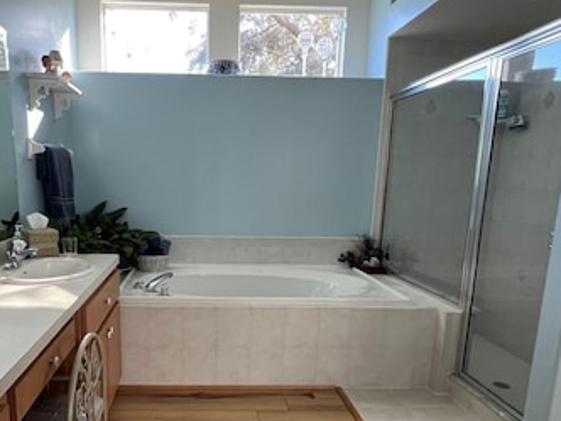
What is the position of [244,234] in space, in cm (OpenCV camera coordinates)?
(-31, 20, 332)

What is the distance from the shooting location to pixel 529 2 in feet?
9.31

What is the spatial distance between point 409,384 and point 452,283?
2.31ft

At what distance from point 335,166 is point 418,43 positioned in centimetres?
100

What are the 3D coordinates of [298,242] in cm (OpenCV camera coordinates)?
(10, 27, 339)

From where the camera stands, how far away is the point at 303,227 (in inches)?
134

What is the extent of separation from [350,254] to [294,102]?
1.21 meters

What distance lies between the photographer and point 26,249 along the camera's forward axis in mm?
1889

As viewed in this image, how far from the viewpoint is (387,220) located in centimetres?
350

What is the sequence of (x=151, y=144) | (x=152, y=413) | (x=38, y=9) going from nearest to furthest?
1. (x=152, y=413)
2. (x=38, y=9)
3. (x=151, y=144)

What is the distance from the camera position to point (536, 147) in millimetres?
2810

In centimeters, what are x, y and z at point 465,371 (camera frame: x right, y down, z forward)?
(101, 92, 256)

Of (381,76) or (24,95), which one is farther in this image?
(381,76)

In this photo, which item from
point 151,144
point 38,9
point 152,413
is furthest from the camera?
point 151,144

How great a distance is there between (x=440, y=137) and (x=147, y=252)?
7.04 feet

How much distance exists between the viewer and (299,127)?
11.0 feet

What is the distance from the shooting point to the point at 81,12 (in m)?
3.17

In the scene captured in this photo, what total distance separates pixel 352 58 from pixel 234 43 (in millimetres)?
903

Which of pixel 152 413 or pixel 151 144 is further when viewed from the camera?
pixel 151 144

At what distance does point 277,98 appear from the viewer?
330 cm

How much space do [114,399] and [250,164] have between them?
1919mm

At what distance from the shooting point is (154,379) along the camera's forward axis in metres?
2.29

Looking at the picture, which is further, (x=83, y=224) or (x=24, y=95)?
(x=83, y=224)
